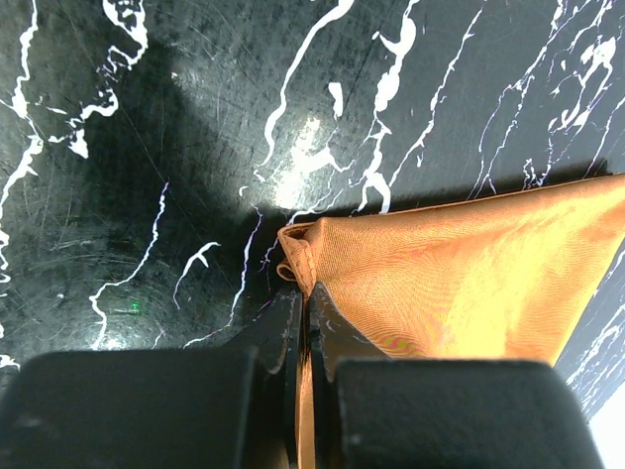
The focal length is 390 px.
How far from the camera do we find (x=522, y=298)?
0.239 meters

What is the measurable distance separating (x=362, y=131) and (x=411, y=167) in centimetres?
3.1

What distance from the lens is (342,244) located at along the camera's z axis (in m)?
0.148

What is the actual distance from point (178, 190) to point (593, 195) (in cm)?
22.2

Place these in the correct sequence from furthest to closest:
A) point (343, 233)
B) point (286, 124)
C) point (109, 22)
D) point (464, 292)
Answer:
point (464, 292) > point (343, 233) > point (286, 124) > point (109, 22)

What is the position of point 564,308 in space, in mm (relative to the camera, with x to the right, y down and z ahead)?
(163, 48, 247)

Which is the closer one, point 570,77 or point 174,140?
point 174,140

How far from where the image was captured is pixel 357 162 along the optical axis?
138 millimetres

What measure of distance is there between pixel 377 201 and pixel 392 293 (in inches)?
2.04

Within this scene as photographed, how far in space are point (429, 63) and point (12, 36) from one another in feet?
0.381

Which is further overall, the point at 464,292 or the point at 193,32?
the point at 464,292

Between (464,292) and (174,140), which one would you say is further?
(464,292)

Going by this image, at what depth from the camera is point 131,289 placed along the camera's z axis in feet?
0.392

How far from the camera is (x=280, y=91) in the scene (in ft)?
0.367

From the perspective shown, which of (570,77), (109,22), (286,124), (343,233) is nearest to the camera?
(109,22)

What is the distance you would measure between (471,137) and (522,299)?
0.131 metres

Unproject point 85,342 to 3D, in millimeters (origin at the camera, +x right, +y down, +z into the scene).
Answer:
(-72, 34, 121)

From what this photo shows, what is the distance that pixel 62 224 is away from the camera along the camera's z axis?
0.101 metres

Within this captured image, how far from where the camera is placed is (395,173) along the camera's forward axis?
0.149 m

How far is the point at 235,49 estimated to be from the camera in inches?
3.96

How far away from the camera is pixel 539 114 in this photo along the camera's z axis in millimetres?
174

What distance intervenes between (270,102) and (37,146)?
0.196ft

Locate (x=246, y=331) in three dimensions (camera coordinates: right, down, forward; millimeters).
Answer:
(-16, 23, 92)
